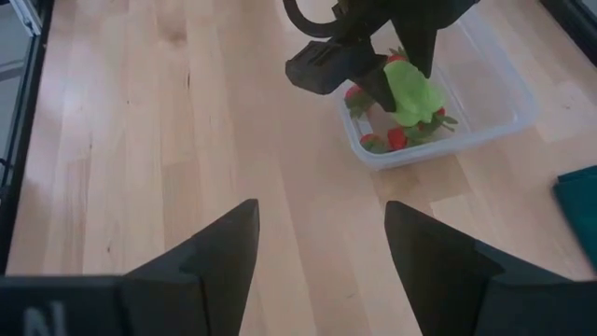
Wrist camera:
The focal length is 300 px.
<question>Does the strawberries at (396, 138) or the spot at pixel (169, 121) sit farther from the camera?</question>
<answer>the spot at pixel (169, 121)</answer>
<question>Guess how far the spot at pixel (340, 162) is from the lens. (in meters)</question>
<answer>0.34 m</answer>
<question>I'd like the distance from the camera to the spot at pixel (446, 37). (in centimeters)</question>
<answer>36 cm</answer>
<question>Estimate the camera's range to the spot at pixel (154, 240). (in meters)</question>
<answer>0.33 m</answer>
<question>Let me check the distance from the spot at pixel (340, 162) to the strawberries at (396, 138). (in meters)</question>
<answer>0.07 m</answer>
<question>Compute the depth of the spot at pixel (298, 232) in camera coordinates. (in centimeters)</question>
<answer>31 cm</answer>
